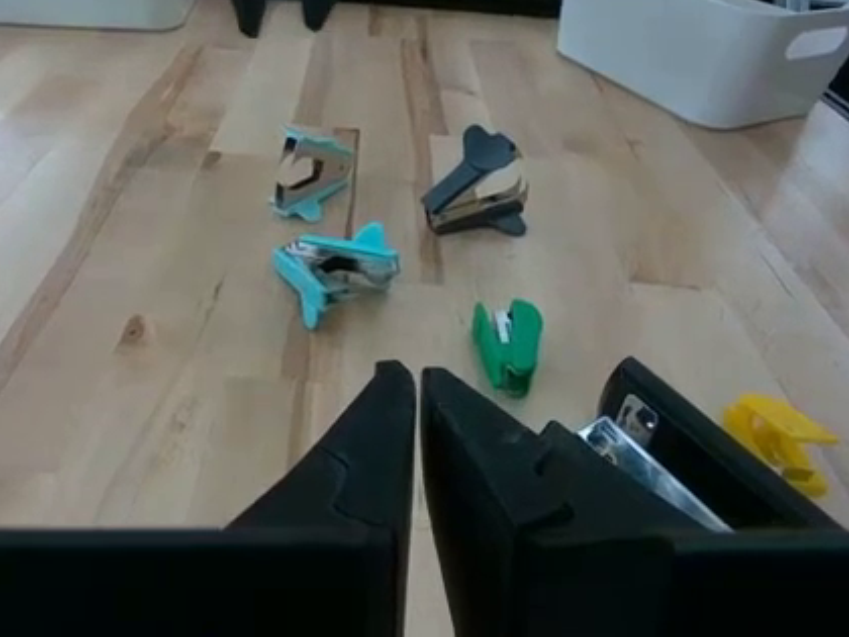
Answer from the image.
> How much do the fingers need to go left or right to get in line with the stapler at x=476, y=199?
right: 4 cm
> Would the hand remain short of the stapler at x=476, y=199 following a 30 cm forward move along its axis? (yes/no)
no
